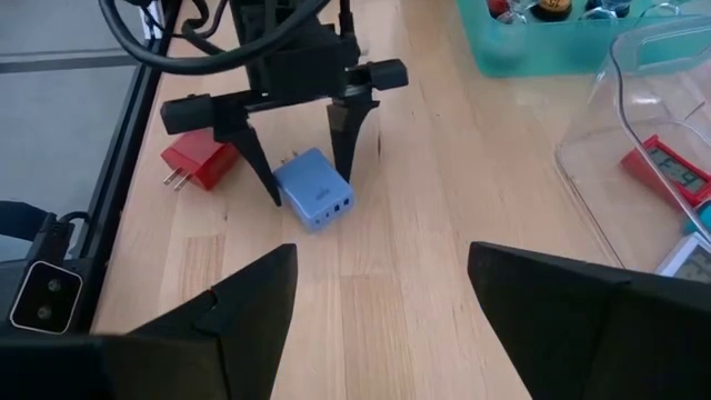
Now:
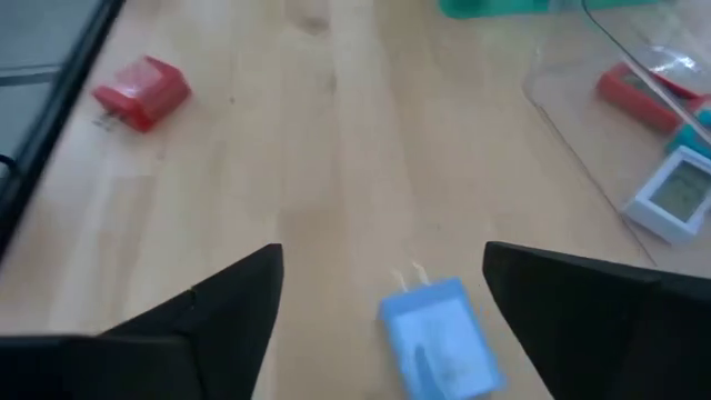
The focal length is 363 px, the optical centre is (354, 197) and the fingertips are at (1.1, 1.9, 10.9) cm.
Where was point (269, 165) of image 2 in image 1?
[326, 230]
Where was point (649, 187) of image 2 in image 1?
[668, 270]
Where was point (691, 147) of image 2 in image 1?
[701, 233]
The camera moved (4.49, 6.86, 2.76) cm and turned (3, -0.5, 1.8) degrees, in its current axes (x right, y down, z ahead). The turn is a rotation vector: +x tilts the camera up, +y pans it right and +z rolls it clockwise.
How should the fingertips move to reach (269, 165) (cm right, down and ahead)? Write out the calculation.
Same point in image 1: (326, 230)
Lens distortion: small
Corrected for the turn = (326, 230) rotated by (-3, 0.5, -1.8) degrees = (330, 250)
Parallax in y = 250 - 165 = 85 px
Pixels from centre = 250 - 197 = 53 px
Depth = (focal length × move down - pixels from centre × move ahead) / parallax = (363 × 6.86 - 53 × 2.76) / 85 = (2490.18 - 146.28) / 85 = 2343.9 / 85 = 27.6 cm
Right of the camera = (x - centre x) × depth / focal length = (269 - 354) × 27.6 / 363 = -6.5 cm
Down from the camera = (y - centre y) × depth / focal length = (165 - 197) × 27.6 / 363 = -2.4 cm
Offset = (right, down, depth) - fingertips = (-6.5, -2.4, 27.6) - (1.1, 1.9, 10.9) = (-7.6, -4.3, 16.7) cm
Between the fingers? no
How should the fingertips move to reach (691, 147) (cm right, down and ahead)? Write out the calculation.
Same point in image 1: (701, 233)
Lens distortion: small
Corrected for the turn = (701, 233) rotated by (-3, 0.5, -1.8) degrees = (710, 242)
Parallax in y = 242 - 147 = 95 px
Pixels from centre = 242 - 197 = 45 px
Depth = (focal length × move down - pixels from centre × move ahead) / parallax = (363 × 6.86 - 45 × 2.76) / 95 = (2490.18 - 124.2) / 95 = 2365.98 / 95 = 24.9 cm
Right of the camera ≈ 23.4 cm
Down from the camera ≈ -3.5 cm
Offset = (right, down, depth) - fingertips = (23.4, -3.5, 24.9) - (1.1, 1.9, 10.9) = (22.3, -5.4, 14.0) cm
Between the fingers? no
